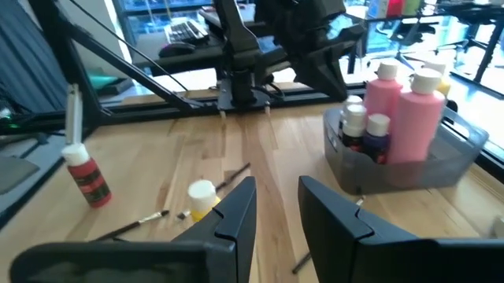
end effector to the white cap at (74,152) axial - 0.22 m
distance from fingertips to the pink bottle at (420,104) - 0.27 m
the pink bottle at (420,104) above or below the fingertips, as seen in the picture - above
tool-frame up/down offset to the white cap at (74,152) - down: 0.08 m
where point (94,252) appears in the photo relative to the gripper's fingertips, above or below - below
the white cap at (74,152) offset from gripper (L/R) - left: 0.26 m
